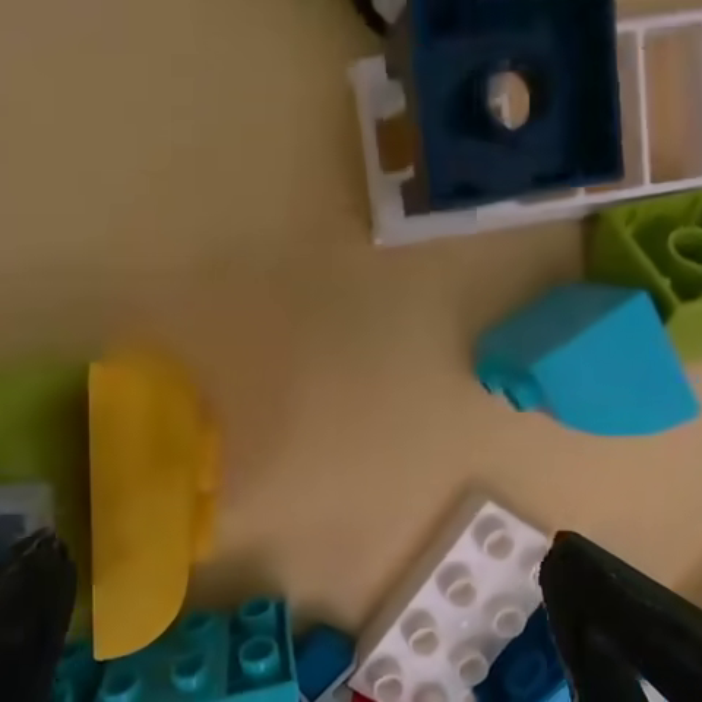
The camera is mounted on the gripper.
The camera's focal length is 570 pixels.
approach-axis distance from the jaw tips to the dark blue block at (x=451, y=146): 3.1 cm
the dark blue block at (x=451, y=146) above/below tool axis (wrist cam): up 6.2 cm
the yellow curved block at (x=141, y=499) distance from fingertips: 4.1 cm
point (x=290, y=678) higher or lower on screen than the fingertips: lower
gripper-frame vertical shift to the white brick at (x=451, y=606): down 5.3 cm
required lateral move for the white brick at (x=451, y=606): right
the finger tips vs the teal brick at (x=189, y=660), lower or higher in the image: higher
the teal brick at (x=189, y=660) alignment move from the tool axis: left 2.7 cm / down 5.1 cm
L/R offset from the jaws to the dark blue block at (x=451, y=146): right 2.4 cm
